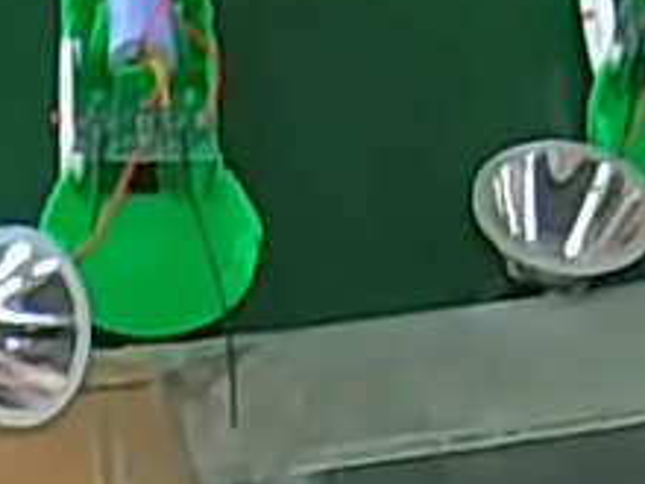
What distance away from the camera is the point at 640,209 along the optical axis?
449 millimetres

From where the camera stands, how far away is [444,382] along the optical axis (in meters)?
0.43

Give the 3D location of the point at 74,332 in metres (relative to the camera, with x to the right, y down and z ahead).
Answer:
(-0.054, 0.020, 0.410)

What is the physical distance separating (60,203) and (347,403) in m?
0.08

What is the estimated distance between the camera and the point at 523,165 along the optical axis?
1.481 feet

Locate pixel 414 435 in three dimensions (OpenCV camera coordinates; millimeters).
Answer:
(20, 43, 425)

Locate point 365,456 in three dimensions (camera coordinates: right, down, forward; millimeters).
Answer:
(9, 47, 420)

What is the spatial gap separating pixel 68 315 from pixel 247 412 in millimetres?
46

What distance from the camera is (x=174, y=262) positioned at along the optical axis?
45.4 centimetres

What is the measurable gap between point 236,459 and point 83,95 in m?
0.10

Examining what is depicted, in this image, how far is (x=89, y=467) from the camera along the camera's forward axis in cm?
40.2

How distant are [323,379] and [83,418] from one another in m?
0.06

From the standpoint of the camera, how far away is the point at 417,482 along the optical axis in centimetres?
41.9

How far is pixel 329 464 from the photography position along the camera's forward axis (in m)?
0.42

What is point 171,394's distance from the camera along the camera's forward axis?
0.42 meters

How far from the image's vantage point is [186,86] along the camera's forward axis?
46.1cm

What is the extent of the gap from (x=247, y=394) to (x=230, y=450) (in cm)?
1.5
